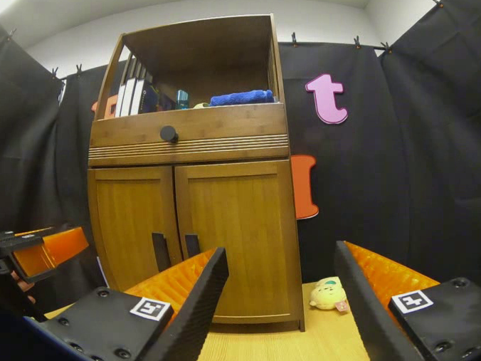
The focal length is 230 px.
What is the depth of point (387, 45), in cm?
117.7
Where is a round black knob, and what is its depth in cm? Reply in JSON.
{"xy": [169, 134], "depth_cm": 51.4}
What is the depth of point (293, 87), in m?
1.064
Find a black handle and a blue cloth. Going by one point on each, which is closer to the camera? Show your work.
Black handle: pixel (160, 245), depth ≈ 46.8 cm
Blue cloth: pixel (261, 95), depth ≈ 61.4 cm
Compare the depths: 46.8 < 61.4
Closer: black handle
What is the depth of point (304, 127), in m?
1.020
